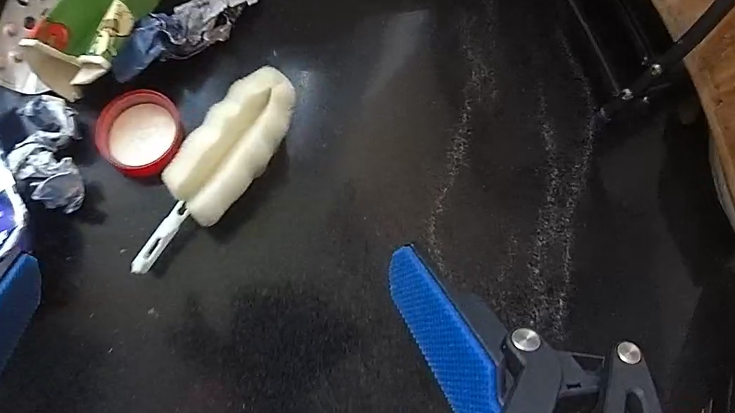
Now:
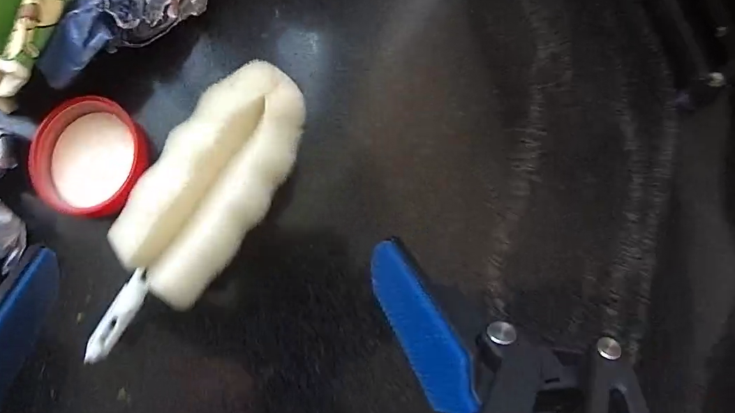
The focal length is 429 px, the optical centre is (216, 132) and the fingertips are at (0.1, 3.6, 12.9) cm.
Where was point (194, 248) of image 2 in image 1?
[221, 182]
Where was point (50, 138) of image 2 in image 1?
[109, 119]
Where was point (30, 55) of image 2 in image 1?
[111, 54]
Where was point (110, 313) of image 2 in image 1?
[154, 237]
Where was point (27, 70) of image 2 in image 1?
[109, 63]
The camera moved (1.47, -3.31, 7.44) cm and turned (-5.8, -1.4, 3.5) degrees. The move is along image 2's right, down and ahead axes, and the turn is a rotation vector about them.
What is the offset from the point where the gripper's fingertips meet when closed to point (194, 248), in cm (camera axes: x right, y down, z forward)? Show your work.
In image 1: (221, 182)
Lens distortion: small
With the camera's turn undone = (221, 182) rotated by (5.8, 1.4, -3.5) degrees = (233, 138)
Parallax in y = 138 − 248 = -110 px
Pixels from centre = 138 − 132 = 6 px
Depth = (focal length × move down − pixels from centre × move ahead) ÷ parallax = (429 × (-3.31) − 6 × 7.44) ÷ (-110) = (-1419.99 − 44.64) ÷ (-110) = -1464.63 ÷ (-110) = 13.3 cm
Right of the camera = (x − centre x) × depth ÷ focal length = (194 − 216) × 13.3 ÷ 429 = -0.7 cm
Down from the camera = (y − centre y) × depth ÷ focal length = (248 − 132) × 13.3 ÷ 429 = 3.6 cm
From the fingertips = (right, down, depth) − fingertips = (-0.7, 3.6, 13.3) − (0.1, 3.6, 12.9) = (-0.8, 0.0, 0.4) cm
Between the fingers? yes
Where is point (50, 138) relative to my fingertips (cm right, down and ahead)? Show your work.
In image 1: (109, 119)
Lens distortion: too large to triangulate
Depth by eye ≈ 17.9 cm
Right of the camera ≈ -7.3 cm
Down from the camera ≈ 0.3 cm
From the fingertips = (right, down, depth) − fingertips = (-7.3, 0.3, 17.9) − (0.1, 3.6, 12.9) = (-7.4, -3.3, 5.0) cm
Between the fingers? no
